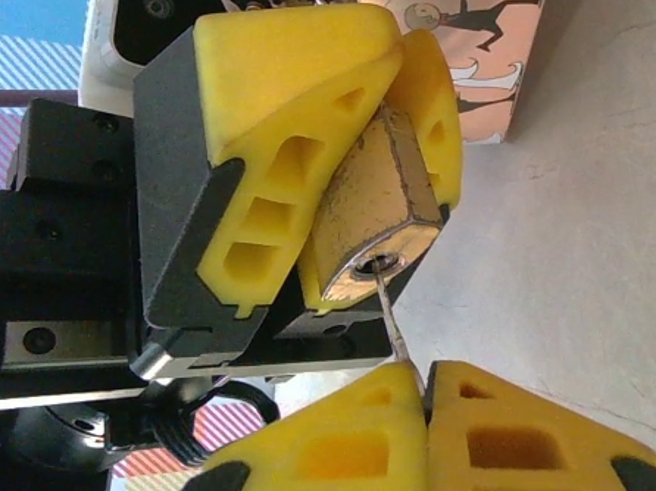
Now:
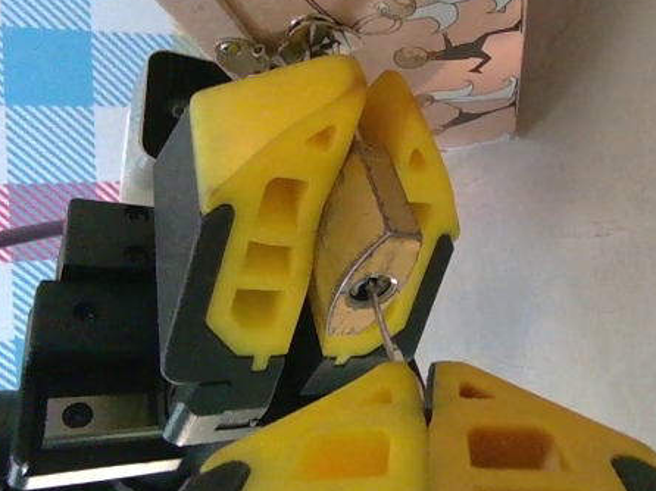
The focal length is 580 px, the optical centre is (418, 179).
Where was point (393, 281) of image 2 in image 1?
moved
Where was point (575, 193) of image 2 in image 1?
[520, 140]
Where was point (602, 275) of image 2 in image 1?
[533, 213]
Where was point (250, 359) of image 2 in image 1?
moved
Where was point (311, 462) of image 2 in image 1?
on the gripper
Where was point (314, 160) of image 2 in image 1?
moved
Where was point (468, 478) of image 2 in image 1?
on the gripper
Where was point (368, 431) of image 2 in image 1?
on the gripper
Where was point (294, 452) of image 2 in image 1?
on the gripper
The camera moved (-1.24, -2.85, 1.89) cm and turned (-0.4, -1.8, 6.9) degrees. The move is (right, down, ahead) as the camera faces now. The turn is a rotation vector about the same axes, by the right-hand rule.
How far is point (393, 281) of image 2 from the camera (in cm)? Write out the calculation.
Match in image 1: it moved, so can't triangulate
Estimated depth: about 11.0 cm
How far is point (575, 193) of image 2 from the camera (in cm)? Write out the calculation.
Match in image 1: (520, 140)
Lens distortion: small
With the camera's turn undone = (520, 140) rotated by (0.4, 1.8, -6.9) degrees = (533, 123)
Parallax in y = 123 - 193 = -70 px
Pixels from centre = 123 - 179 = -56 px
Depth = (focal length * move down - pixels from centre * move ahead) / parallax = (580 * (-2.85) - (-56) * 1.89) / (-70) = (-1653 - (-105.84)) / (-70) = -1547.16 / (-70) = 22.1 cm
